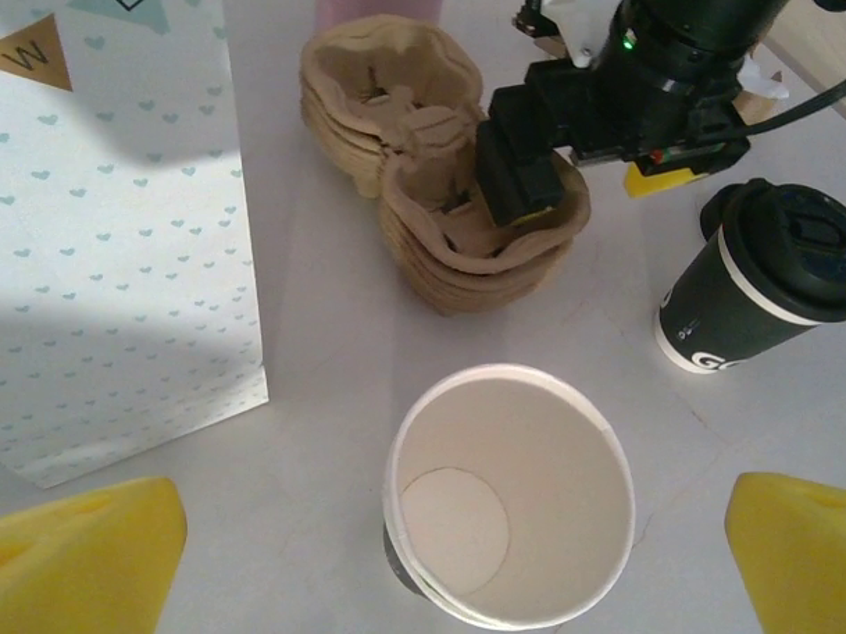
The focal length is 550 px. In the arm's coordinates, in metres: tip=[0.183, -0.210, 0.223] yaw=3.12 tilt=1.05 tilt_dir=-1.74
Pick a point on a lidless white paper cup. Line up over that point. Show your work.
Lidless white paper cup: at (510, 512)
Spot straight below the gripper: (349, 604)
Gap right in the image ≈ 0.075 m
Gap up in the image ≈ 0.041 m
Image right, in the arm's axes = (cos(yaw), sin(yaw)) = (cos(3.12), sin(3.12)) = (-1.000, 0.022)
Image up, in the arm's axes = (-sin(yaw), cos(yaw)) = (-0.022, -1.000)
Move = gap right × image right + gap up × image up = 0.075 × (-1.000, 0.022) + 0.041 × (-0.022, -1.000) = (-0.076, -0.039) m
Target = tip + move = (0.183, -0.210) + (-0.076, -0.039) = (0.107, -0.249) m
Length of the move = √((-0.076)² + (-0.039)²) = 0.085 m
Lined up before the move (within 0.02 m)? 0.085 ≥ 0.02, so no
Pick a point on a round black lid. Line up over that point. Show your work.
Round black lid: at (803, 238)
Spot straight below the gripper: (349, 604)
Gap right in the image ≈ 0.213 m
Gap up in the image ≈ 0.165 m
Image right, in the arm's axes = (cos(yaw), sin(yaw)) = (cos(3.12), sin(3.12)) = (-1.000, 0.022)
Image up, in the arm's axes = (-sin(yaw), cos(yaw)) = (-0.022, -1.000)
Move = gap right × image right + gap up × image up = 0.213 × (-1.000, 0.022) + 0.165 × (-0.022, -1.000) = (-0.217, -0.160) m
Target = tip + move = (0.183, -0.210) + (-0.217, -0.160) = (-0.034, -0.370) m
Length of the move = √((-0.217)² + (-0.160)²) = 0.270 m
Lined up before the move (within 0.02 m)? 0.270 ≥ 0.02, so no
